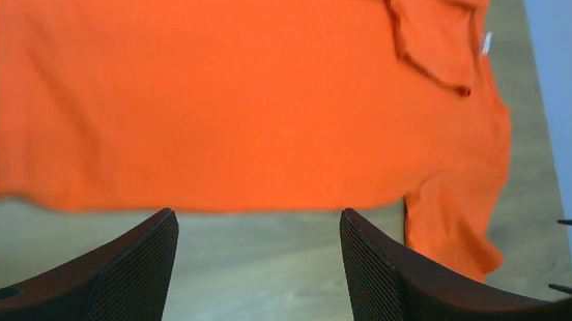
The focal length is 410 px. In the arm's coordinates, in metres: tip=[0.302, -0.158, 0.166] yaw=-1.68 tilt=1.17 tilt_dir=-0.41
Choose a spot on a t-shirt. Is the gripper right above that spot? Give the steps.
T-shirt: at (189, 62)
Going straight down, the gripper lands at: (132, 229)
Error right in the image ≈ 0.035 m
Error up in the image ≈ 0.132 m
Image right, in the arm's axes = (cos(yaw), sin(yaw)) = (cos(-1.68), sin(-1.68)) = (-0.109, -0.994)
Image up, in the arm's axes = (-sin(yaw), cos(yaw)) = (0.994, -0.109)
Move = error right × image right + error up × image up = 0.035 × (-0.109, -0.994) + 0.132 × (0.994, -0.109) = (0.127, -0.049) m
Target = tip + move = (0.302, -0.158) + (0.127, -0.049) = (0.429, -0.207) m
Distance to move = √(0.127² + (-0.049)²) = 0.136 m
Lined up (within 0.02 m)? 0.136 ≥ 0.02, so no
